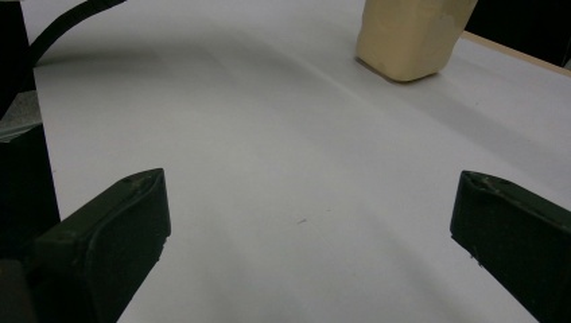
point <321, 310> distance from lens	141 millimeters
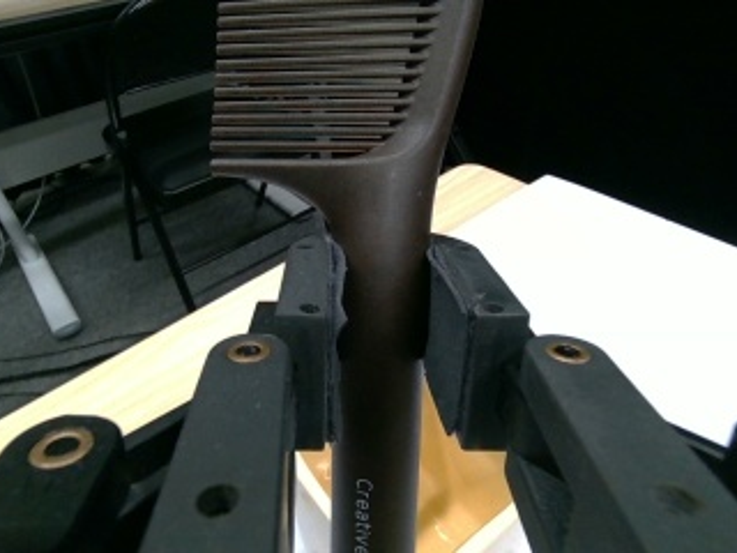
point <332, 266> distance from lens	94 millimeters
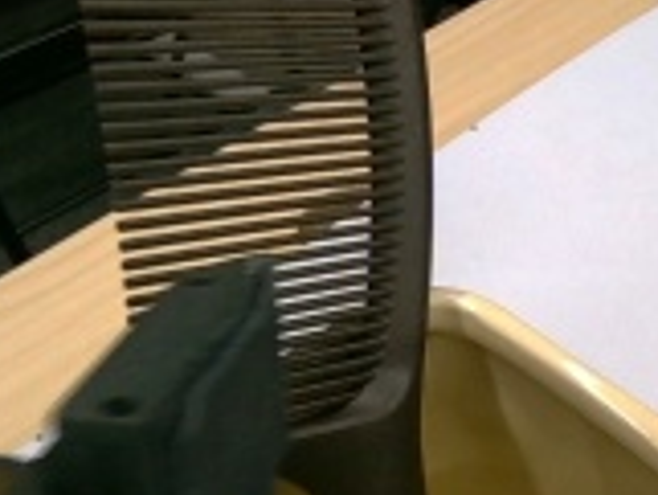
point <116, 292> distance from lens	360 millimeters
